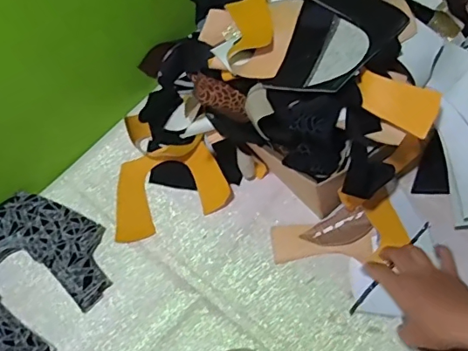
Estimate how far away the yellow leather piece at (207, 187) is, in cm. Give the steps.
Edges: (115, 232), (231, 188)
Real size ≈ 16.9 cm
Size in the image = √((231 − 115)² + (232 − 188)²) = 124 px
Focal length ≈ 490 px
Depth = focal length × real size / size in the image = 490 × 16.9 / 124 = 66.8 cm
